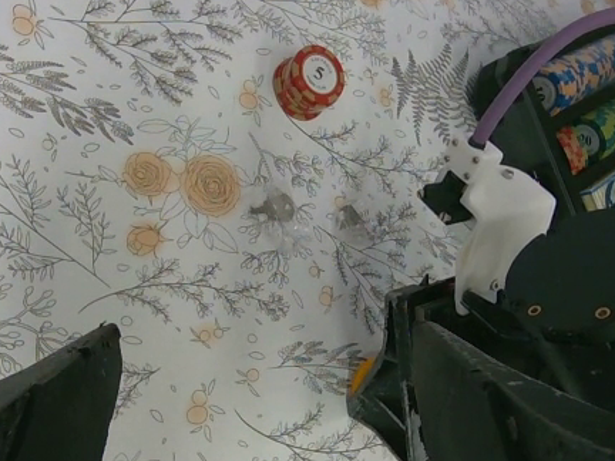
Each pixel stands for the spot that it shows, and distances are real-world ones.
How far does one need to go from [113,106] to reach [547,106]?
32.4 centimetres

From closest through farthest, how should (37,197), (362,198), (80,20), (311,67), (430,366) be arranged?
(430,366), (37,197), (80,20), (311,67), (362,198)

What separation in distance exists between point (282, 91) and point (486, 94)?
7.21 inches

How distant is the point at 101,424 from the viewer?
4.96 inches

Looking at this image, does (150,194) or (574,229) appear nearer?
(574,229)

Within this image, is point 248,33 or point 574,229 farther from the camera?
point 248,33

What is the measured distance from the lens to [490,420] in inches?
3.78

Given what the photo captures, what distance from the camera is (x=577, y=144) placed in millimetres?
452

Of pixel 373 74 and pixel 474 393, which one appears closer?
pixel 474 393

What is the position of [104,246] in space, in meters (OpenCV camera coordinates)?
(-0.114, 0.009, 0.307)

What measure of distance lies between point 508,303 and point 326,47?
27.1 cm

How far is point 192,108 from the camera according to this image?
1.148 feet

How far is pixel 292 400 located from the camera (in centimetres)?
35.2

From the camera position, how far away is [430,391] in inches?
5.21

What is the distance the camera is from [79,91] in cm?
31.4

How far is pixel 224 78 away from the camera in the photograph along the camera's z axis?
36.5 cm

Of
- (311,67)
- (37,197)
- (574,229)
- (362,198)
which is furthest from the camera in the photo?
(362,198)

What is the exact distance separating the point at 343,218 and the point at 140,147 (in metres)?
0.15

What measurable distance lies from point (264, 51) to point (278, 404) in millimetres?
234

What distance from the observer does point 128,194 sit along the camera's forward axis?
12.57 inches

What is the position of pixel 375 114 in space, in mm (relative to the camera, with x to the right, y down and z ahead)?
(50, -86, 427)

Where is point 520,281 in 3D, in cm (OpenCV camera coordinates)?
(7.6, 1.8, 20.3)

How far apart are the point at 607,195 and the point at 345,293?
232 mm
